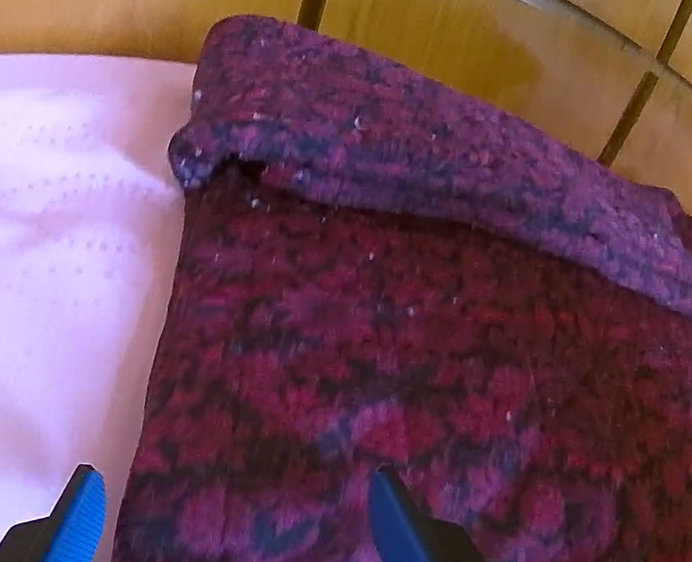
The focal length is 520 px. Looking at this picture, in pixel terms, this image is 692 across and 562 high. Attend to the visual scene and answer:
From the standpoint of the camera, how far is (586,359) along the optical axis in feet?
0.666

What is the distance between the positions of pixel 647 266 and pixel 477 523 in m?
0.206

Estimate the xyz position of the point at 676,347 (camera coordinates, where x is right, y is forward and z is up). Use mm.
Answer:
(186, 241, -28)

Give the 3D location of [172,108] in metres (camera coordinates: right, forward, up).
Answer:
(-0.103, 0.296, 0.110)

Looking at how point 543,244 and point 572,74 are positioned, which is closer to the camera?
point 543,244

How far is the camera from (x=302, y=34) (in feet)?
0.955

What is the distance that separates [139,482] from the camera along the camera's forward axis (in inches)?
4.45

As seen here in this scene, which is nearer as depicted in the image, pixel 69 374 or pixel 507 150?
pixel 69 374

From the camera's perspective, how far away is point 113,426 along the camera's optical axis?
14.7 cm

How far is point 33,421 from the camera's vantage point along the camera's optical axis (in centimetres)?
13.7

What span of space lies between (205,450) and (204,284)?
0.064m

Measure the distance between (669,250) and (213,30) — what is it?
30.8 centimetres

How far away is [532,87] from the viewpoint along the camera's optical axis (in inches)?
18.83

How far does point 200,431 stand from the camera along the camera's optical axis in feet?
0.421

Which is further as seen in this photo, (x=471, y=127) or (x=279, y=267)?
(x=471, y=127)

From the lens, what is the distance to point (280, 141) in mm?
211

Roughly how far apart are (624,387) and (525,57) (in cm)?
37.2
